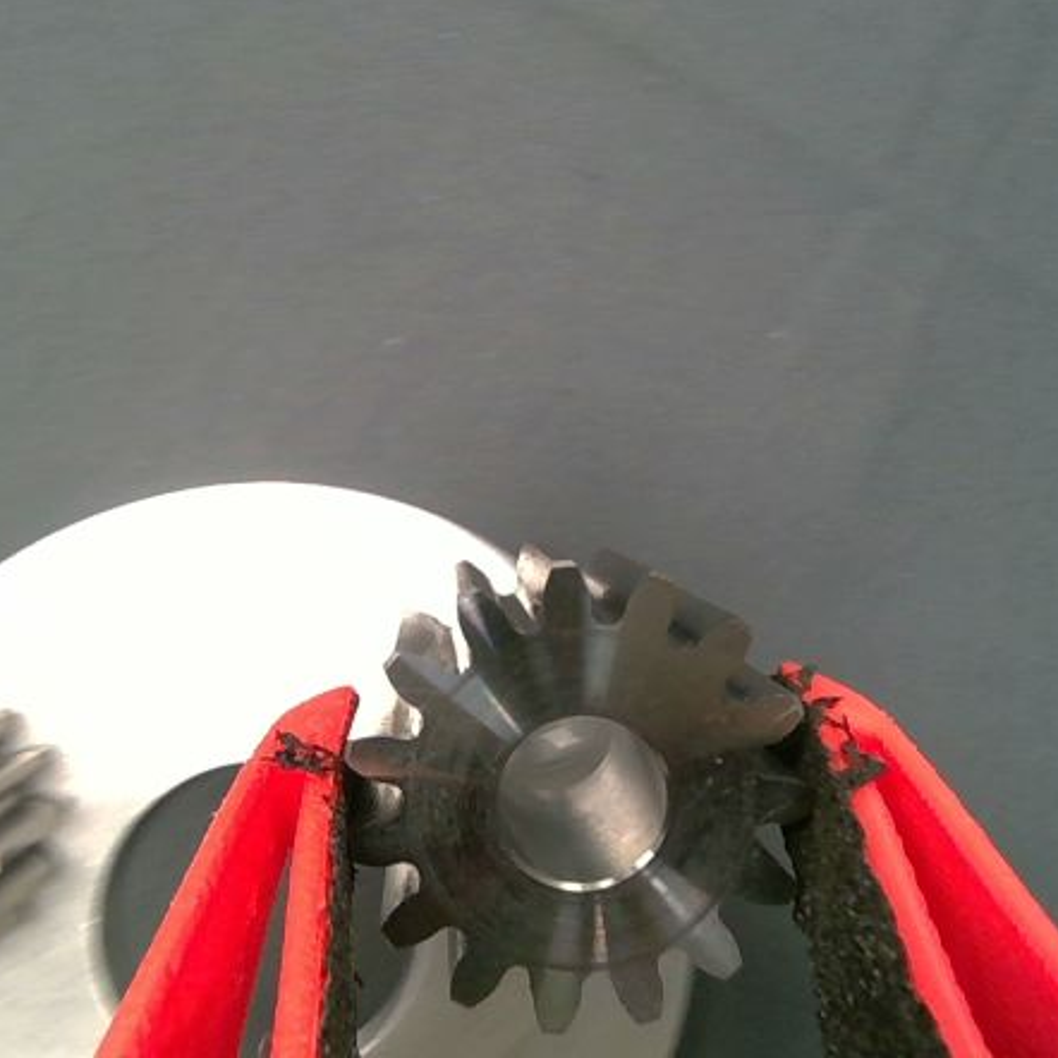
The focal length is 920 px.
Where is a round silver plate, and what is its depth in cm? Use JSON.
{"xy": [192, 604], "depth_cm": 15.0}
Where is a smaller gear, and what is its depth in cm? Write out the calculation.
Pixel: (585, 807)
Edge pixels: (512, 966), (668, 582)
Size in pixels = √((668 - 512)² + (966 - 582)²) = 414 px
Real size ≈ 3.7 cm
Distance from the camera = focal length × real size / size in pixels = 920 × 3.7 / 414 = 8.2 cm
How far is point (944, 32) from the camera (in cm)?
17.3
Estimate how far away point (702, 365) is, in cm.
16.8
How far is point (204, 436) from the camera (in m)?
0.157
